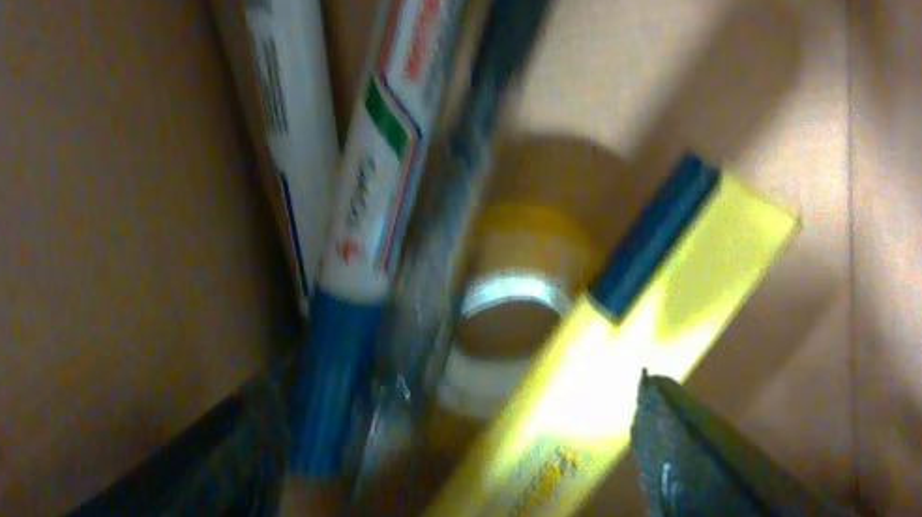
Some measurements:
Operator: gripper has to go left to reach the yellow highlighter @ x=705, y=240?
(A) Yes
(B) No
Robot: B
Operator: find the forward offset of the yellow highlighter @ x=705, y=240 from the fingertips along the approach axis
(A) 45mm
(B) 93mm
(C) 195mm
(D) 21mm
Robot: D
